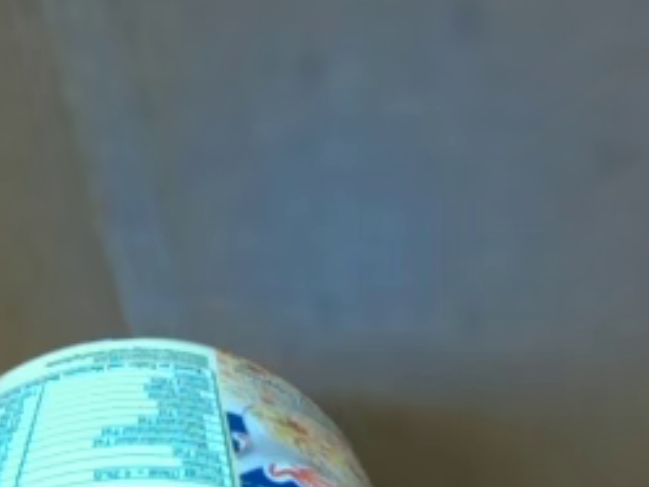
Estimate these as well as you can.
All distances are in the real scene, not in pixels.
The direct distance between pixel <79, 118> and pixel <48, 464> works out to 4.2 in.
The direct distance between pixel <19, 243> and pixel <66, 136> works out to 1.3 in.
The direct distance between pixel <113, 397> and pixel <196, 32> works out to 3.5 in.
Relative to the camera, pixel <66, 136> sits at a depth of 6.8 in.
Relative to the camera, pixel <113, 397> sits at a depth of 3.5 in.
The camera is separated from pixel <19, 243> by 7.4 in.
